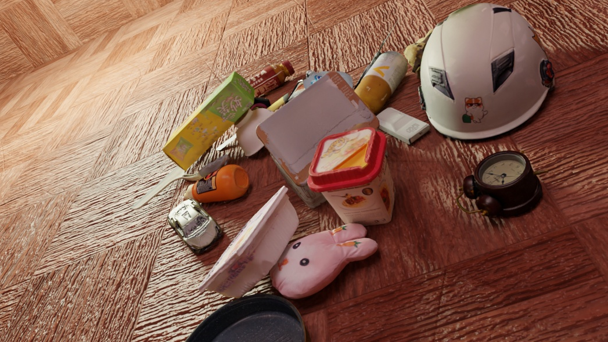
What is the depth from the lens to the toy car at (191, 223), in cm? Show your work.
Edge pixels: (176, 205), (213, 246)
Real size parallel to the image plane ≈ 10.1 cm
Apparent size = √((213 - 176)² + (246 - 205)²) = 55 px
Focal length ≈ 530 px
Depth = focal length · real size / apparent size = 530 · 10.1 / 55 = 97.3 cm
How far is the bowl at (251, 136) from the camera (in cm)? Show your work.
Edge pixels: (261, 108), (247, 156)
Real size parallel to the image plane ≈ 10.9 cm
Apparent size = √((261 - 247)² + (156 - 108)²) = 50 px
Depth = focal length · real size / apparent size = 530 · 10.9 / 50 = 115.5 cm
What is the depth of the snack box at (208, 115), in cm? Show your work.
Edge pixels: (171, 159), (248, 82)
Real size parallel to the image plane ≈ 23.8 cm
Apparent size = √((248 - 171)² + (159 - 82)²) = 109 px
Depth = focal length · real size / apparent size = 530 · 23.8 / 109 = 115.7 cm
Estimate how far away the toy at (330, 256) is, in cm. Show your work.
Edge pixels: (274, 288), (364, 226)
Real size parallel to the image plane ≈ 15.8 cm
Apparent size = √((364 - 274)² + (288 - 226)²) = 109 px
Depth = focal length · real size / apparent size = 530 · 15.8 / 109 = 76.8 cm
